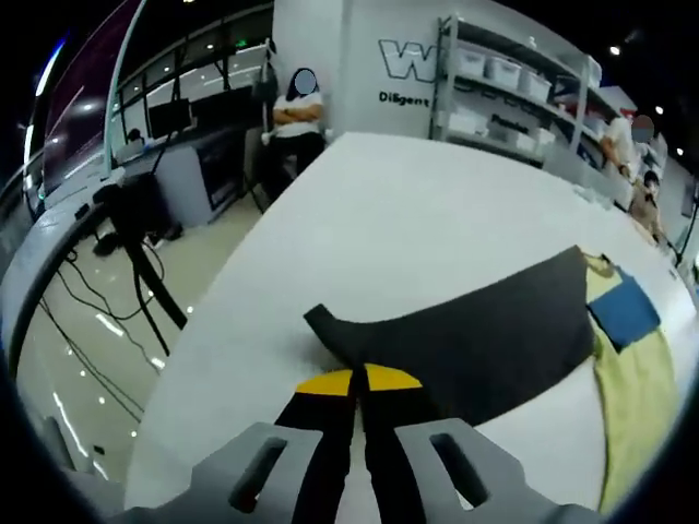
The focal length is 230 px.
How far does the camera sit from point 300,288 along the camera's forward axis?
0.209 meters

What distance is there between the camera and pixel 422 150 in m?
0.652

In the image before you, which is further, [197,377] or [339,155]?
[339,155]

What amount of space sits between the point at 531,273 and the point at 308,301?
25.5cm

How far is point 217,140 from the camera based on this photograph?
141.0cm

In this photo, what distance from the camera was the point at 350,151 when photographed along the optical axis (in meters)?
0.584

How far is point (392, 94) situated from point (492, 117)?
116.7 centimetres

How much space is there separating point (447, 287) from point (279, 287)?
16.1 cm

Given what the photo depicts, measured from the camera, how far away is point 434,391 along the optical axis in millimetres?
123

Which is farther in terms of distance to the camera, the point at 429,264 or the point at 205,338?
the point at 429,264

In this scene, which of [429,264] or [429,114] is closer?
[429,264]

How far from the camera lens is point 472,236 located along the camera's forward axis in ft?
0.926

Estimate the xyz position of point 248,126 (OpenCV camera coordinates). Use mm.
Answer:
(-950, -1211, 1665)

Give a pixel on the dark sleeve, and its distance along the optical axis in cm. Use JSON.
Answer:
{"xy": [481, 328], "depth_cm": 16.0}

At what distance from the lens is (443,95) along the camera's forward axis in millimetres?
1842

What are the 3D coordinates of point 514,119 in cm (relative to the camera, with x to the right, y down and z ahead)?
(188.3, -166.5, 184.8)

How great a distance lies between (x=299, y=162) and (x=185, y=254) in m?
1.151

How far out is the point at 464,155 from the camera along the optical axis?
66.8 centimetres
